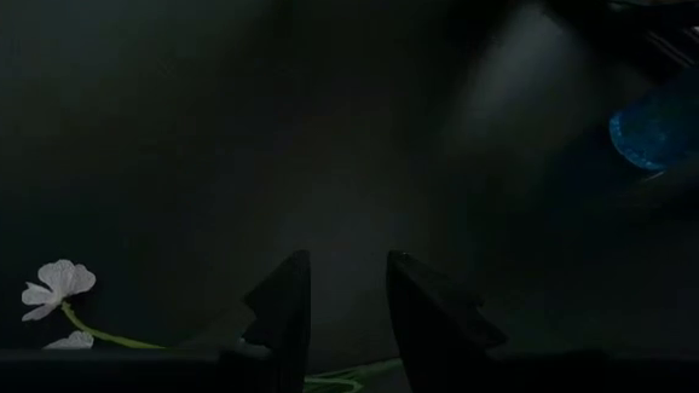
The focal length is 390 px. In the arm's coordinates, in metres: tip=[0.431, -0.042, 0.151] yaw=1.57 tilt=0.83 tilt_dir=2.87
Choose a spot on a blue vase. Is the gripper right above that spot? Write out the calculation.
Blue vase: pixel (654, 126)
Where the gripper would land: (267, 333)
Gap right in the picture ≈ 0.286 m
Gap up in the picture ≈ 0.153 m
Picture right, in the arm's axes = (cos(yaw), sin(yaw)) = (cos(1.57), sin(1.57)) = (0.001, 1.000)
Picture up, in the arm's axes = (-sin(yaw), cos(yaw)) = (-1.000, 0.001)
Move = gap right · picture right + gap up · picture up = 0.286 · (0.001, 1.000) + 0.153 · (-1.000, 0.001) = (-0.153, 0.286) m
New position = tip + move = (0.431, -0.042) + (-0.153, 0.286) = (0.278, 0.244) m
Distance to move = √((-0.153)² + 0.286²) = 0.324 m
Lined up (within 0.02 m)? 0.324 ≥ 0.02, so no
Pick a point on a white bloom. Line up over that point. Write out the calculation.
White bloom: pixel (68, 278)
Where the gripper would land: (267, 333)
Gap right in the picture ≈ -0.112 m
Gap up in the picture ≈ 0.024 m
Picture right, in the arm's axes = (cos(yaw), sin(yaw)) = (cos(1.57), sin(1.57)) = (0.001, 1.000)
Picture up, in the arm's axes = (-sin(yaw), cos(yaw)) = (-1.000, 0.001)
Move = gap right · picture right + gap up · picture up = -0.112 · (0.001, 1.000) + 0.024 · (-1.000, 0.001) = (-0.024, -0.112) m
New position = tip + move = (0.431, -0.042) + (-0.024, -0.112) = (0.407, -0.154) m
Distance to move = √((-0.024)² + (-0.112)²) = 0.115 m
Lined up before the move (within 0.02 m)? 0.115 ≥ 0.02, so no
